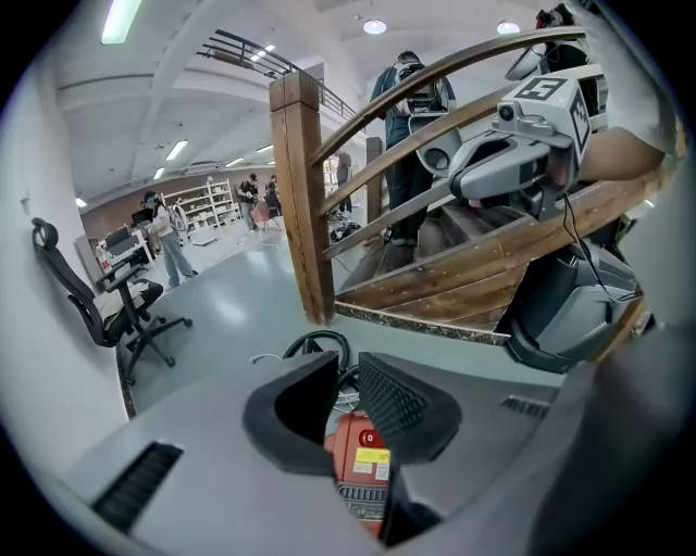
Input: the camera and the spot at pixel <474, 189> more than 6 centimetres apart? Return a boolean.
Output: true
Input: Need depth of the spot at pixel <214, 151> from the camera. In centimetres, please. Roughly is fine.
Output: Depth: 336 centimetres.
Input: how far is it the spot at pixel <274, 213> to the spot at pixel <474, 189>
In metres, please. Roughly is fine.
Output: roughly 5.01 metres
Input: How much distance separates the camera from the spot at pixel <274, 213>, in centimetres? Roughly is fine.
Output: Approximately 427 centimetres.
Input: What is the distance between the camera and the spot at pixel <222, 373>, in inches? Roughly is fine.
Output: Approximately 28 inches.
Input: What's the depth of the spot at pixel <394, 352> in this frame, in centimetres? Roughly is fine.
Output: Somewhere near 84 centimetres.
